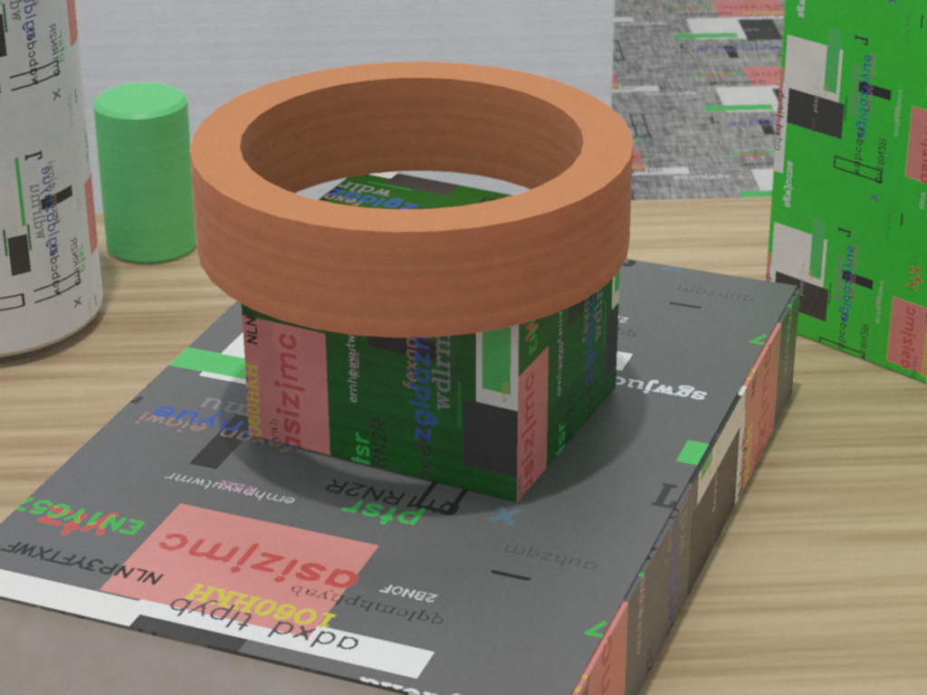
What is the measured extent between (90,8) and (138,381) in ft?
3.776

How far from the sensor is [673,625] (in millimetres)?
483

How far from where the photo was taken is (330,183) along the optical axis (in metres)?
1.765

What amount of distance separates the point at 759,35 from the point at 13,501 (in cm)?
250.7

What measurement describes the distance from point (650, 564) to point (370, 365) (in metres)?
0.076

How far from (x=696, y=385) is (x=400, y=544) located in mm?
99

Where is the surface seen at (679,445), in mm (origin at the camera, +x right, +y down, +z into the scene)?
(50, 23, 491)

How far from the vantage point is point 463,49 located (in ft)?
5.628

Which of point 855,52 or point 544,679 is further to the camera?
point 855,52

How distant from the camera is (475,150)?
1.671 ft

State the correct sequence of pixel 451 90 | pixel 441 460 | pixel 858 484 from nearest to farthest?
pixel 441 460 < pixel 451 90 < pixel 858 484

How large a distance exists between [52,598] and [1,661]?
0.077ft

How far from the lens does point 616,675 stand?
1.438 feet

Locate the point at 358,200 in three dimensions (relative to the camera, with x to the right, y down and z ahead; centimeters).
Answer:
(-2.5, -3.5, 50.0)

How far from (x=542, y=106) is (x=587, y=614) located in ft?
0.413

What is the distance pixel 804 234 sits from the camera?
0.593 meters

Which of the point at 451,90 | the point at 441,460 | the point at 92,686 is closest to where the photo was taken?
the point at 92,686

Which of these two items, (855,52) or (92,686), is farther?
(855,52)

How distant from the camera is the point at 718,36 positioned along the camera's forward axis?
2.936 metres

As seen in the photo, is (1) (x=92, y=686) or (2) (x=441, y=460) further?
(2) (x=441, y=460)

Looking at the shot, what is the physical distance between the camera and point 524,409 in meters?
0.461

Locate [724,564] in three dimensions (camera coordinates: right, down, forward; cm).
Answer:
(6.2, 5.2, 50.5)

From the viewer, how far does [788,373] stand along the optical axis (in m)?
0.569
